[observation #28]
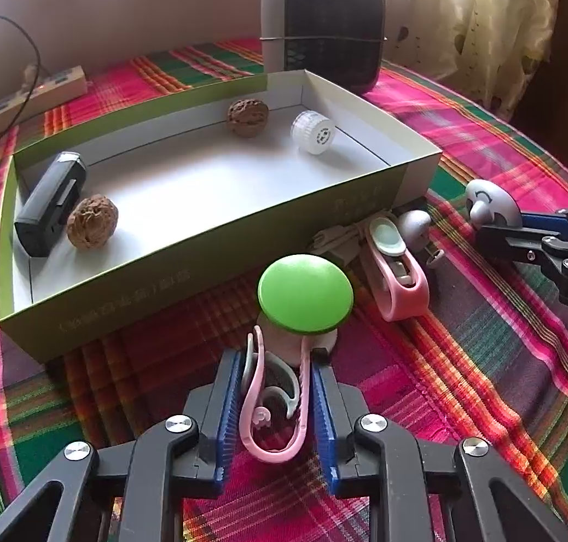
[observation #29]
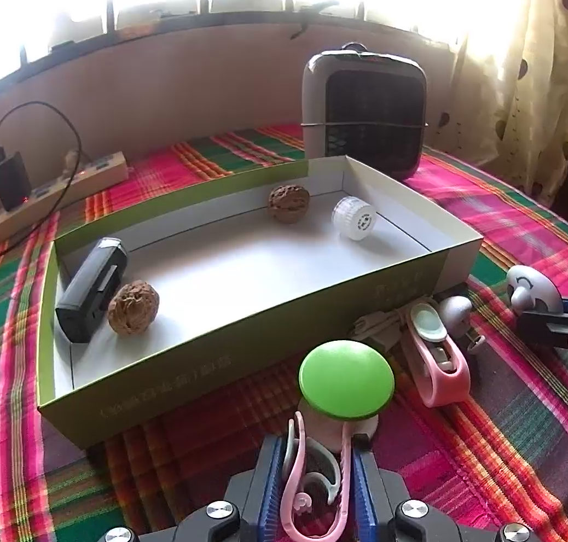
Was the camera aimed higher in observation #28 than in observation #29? no
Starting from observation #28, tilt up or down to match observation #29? up
